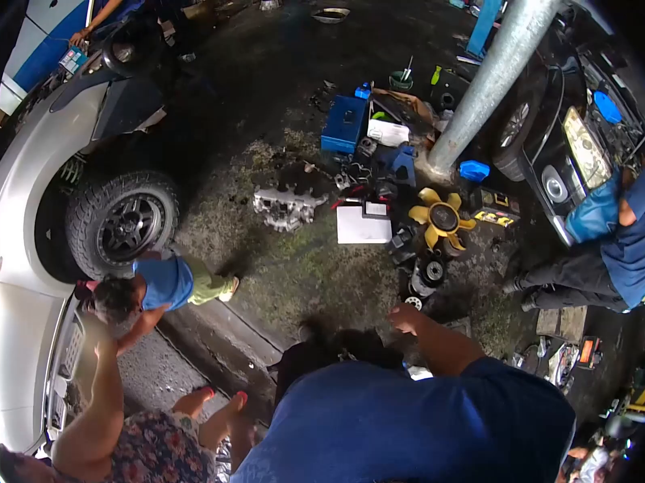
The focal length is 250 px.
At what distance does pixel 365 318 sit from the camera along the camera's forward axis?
134.5 cm

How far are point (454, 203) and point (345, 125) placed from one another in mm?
881

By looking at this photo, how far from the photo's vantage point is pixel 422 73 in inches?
64.72

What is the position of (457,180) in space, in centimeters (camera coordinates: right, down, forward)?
(99.2, -44.8, 158.4)

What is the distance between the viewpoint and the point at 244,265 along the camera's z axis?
140.8 centimetres

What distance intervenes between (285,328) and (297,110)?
5.094 feet

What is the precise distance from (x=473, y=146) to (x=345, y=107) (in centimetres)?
105.1

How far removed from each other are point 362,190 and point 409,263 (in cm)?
51.8

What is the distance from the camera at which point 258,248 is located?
56.81 inches

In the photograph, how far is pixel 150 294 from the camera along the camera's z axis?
687 millimetres

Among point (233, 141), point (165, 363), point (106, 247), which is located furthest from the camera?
point (233, 141)

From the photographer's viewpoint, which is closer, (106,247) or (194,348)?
(106,247)

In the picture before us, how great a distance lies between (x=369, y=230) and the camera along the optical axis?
141.5 cm

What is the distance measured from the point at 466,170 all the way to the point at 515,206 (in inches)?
17.54

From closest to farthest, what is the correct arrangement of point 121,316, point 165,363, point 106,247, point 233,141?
point 121,316, point 106,247, point 165,363, point 233,141

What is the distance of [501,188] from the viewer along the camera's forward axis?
1.37m

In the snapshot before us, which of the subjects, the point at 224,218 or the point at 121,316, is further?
the point at 224,218

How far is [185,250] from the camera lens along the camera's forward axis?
4.740ft

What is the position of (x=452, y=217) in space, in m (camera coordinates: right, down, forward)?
(0.789, -0.149, 1.357)

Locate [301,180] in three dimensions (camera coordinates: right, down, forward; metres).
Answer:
(-0.126, -0.372, 1.477)

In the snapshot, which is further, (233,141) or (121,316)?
(233,141)

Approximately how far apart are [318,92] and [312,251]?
1337 millimetres

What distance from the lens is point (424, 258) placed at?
1.33 meters
